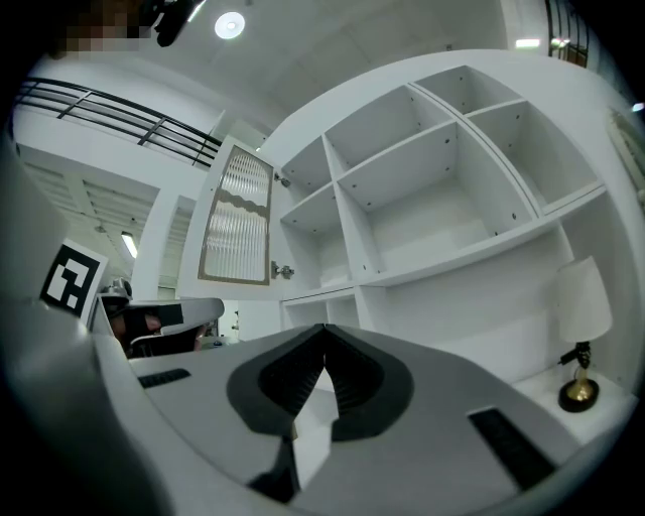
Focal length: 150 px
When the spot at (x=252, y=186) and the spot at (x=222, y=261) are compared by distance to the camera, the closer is the spot at (x=222, y=261).
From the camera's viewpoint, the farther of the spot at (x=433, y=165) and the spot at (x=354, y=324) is the spot at (x=354, y=324).
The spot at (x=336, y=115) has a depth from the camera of 39 inches.
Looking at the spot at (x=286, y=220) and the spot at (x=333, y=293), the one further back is the spot at (x=286, y=220).
